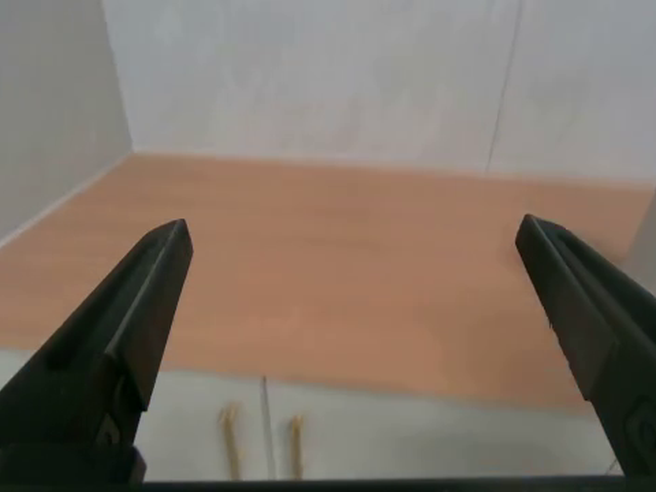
I want to know how far the spot at pixel (410, 181) is from the camera.
a. 0.824 meters
b. 1.799 meters
-> a.
How far apart, point to point, are the spot at pixel (405, 301) and the spot at pixel (503, 276)?
a. 0.515 meters
b. 0.273 meters
c. 0.144 meters
-> c.
Tell me the distance from the viewpoint to the spot at pixel (510, 375).
a. 0.205 meters
b. 0.436 meters
-> b.
If you measured from the camera, would the spot at pixel (346, 290) or the spot at pixel (94, 63) be closer?
a. the spot at pixel (94, 63)
b. the spot at pixel (346, 290)
-> b.
